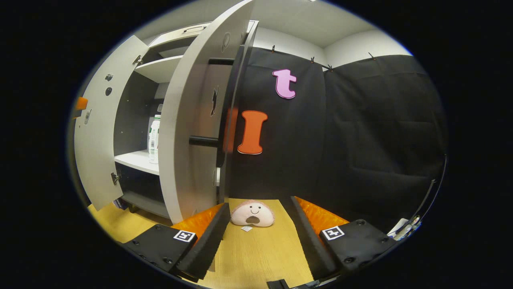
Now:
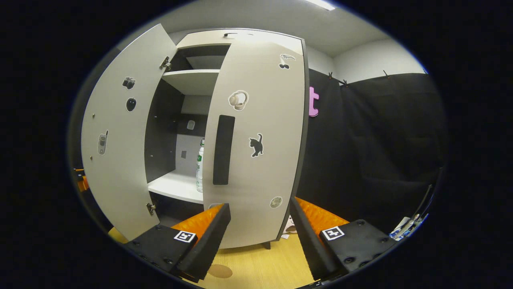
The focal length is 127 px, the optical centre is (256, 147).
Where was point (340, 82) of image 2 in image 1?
[324, 67]
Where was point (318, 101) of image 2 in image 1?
[295, 84]
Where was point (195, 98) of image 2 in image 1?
[164, 85]
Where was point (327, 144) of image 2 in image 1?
[306, 128]
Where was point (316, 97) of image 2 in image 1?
[293, 79]
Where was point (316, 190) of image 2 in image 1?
[296, 180]
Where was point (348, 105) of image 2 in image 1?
[333, 89]
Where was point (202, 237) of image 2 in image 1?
on the gripper
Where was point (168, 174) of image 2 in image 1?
[137, 152]
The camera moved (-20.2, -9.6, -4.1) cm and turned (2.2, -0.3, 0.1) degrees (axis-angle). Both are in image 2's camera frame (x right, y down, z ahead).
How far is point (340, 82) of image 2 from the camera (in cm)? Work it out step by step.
In image 1: (324, 67)
Lens distortion: too large to triangulate
Depth by eye ≈ 96.6 cm
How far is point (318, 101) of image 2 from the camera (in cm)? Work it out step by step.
In image 1: (295, 84)
Lens distortion: too large to triangulate
Depth by eye ≈ 91.2 cm
